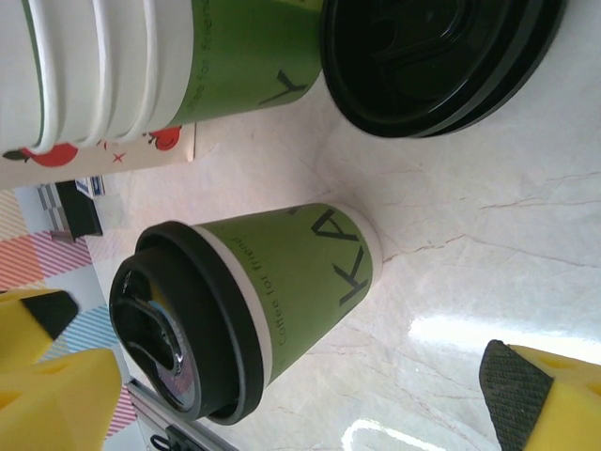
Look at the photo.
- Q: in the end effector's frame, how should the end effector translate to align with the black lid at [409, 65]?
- Right 4.3 cm; up 6.6 cm.
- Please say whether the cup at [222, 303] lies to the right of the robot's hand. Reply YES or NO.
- NO.
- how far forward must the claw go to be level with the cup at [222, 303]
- Around 3.6 cm.
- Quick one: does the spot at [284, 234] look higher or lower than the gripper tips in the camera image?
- Higher.
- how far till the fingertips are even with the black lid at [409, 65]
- Around 9.2 cm.
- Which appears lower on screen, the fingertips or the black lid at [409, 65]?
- The fingertips.
